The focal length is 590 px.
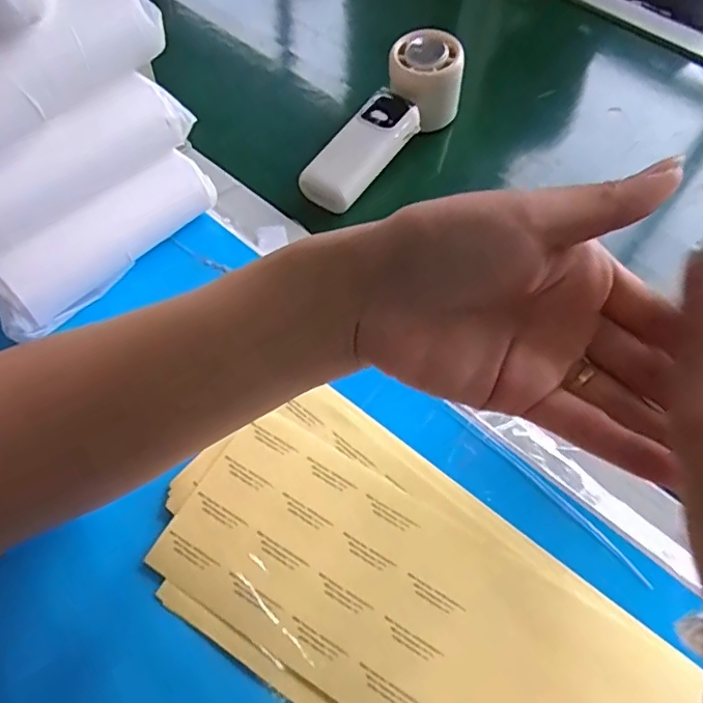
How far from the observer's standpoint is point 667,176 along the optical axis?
0.619 ft

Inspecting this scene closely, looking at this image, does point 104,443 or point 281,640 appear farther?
point 281,640

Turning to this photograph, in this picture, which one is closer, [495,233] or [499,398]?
[495,233]

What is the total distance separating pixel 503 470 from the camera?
0.324 metres

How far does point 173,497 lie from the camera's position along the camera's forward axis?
0.304 metres

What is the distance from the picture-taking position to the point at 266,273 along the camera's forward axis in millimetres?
220

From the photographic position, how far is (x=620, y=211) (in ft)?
0.626

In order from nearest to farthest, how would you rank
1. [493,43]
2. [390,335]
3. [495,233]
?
[495,233], [390,335], [493,43]

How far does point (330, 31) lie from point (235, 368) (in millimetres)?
1876

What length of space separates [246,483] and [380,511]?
0.234 feet

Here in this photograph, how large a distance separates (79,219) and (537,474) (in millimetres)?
302

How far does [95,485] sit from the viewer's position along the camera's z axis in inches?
9.71

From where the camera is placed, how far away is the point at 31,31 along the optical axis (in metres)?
0.279

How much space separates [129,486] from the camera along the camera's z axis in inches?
10.18

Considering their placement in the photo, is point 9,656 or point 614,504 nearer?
point 9,656

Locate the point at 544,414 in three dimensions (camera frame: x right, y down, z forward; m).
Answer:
(0.070, 0.023, 0.214)

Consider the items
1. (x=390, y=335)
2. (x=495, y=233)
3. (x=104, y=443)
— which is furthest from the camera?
(x=104, y=443)

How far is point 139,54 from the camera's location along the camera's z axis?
329mm

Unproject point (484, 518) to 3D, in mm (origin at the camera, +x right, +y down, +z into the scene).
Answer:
(69, 87, 304)

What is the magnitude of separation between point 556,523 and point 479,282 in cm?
17.8

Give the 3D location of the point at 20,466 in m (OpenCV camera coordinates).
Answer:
(-0.133, 0.046, 0.237)

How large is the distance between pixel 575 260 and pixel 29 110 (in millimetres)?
275

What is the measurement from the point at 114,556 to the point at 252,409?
0.121 metres
